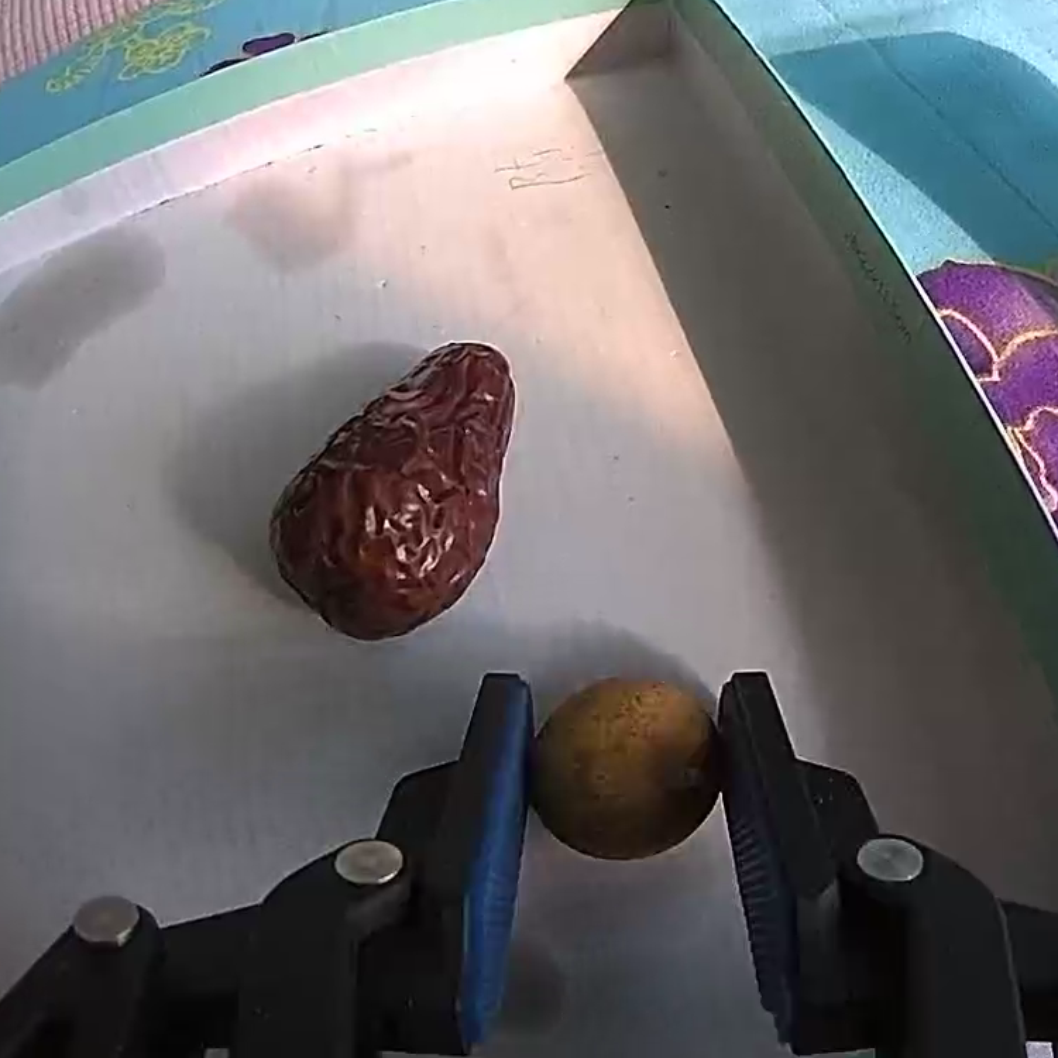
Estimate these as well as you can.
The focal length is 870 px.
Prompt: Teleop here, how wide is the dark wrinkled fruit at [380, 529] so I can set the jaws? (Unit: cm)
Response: 3 centimetres

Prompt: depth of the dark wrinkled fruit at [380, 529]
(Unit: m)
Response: 0.12 metres

